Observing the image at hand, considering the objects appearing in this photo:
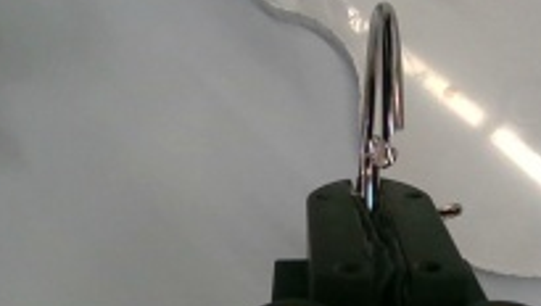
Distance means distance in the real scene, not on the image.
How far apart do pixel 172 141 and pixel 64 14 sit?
11.0 cm

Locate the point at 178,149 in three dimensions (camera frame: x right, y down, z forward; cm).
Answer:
(-5.2, -0.2, 33.7)

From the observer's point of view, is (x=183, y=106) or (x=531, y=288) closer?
(x=531, y=288)

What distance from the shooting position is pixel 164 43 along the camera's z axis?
35.1 cm

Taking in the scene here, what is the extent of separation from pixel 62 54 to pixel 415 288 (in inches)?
13.13

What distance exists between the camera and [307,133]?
0.32m

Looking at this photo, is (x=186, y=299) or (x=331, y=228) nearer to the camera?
(x=331, y=228)

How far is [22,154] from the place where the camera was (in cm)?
36.3

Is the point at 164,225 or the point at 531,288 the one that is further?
the point at 164,225

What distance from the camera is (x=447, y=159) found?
0.940ft

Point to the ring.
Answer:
(381,96)

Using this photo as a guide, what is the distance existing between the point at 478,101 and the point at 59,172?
0.24 m

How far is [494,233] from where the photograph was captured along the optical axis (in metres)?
0.27

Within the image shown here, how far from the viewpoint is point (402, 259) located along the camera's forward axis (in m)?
0.09

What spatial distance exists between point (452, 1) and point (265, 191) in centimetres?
14.5

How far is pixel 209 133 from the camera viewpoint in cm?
33.4

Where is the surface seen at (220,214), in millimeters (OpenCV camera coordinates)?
(-27, 35, 324)

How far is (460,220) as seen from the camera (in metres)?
0.28
